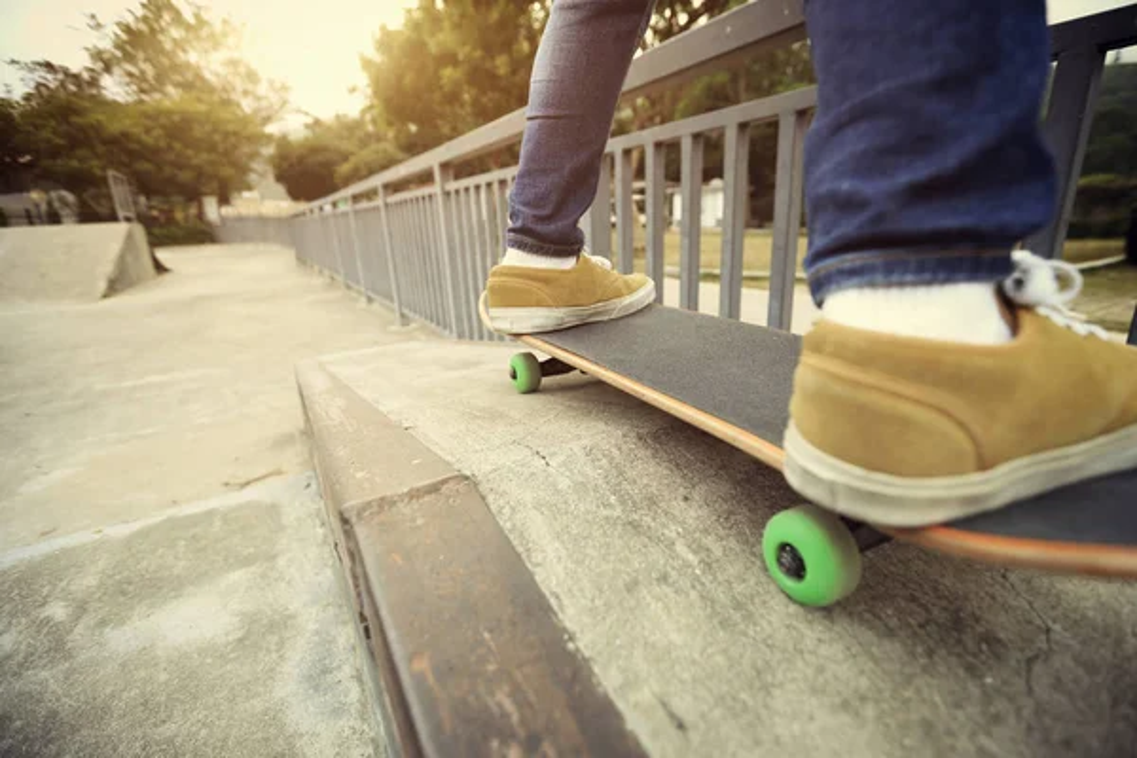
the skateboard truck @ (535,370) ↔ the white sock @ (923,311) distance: 48.9 centimetres.
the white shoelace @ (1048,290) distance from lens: 36.0 centimetres.
